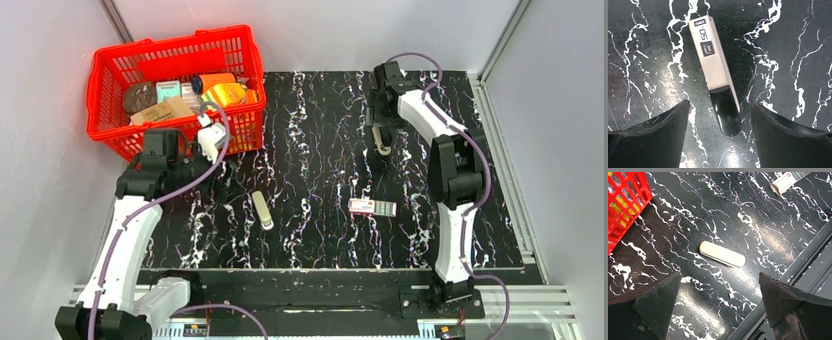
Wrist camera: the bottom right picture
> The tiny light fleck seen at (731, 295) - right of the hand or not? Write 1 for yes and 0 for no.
1
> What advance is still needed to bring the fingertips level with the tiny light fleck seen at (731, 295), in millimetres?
66mm
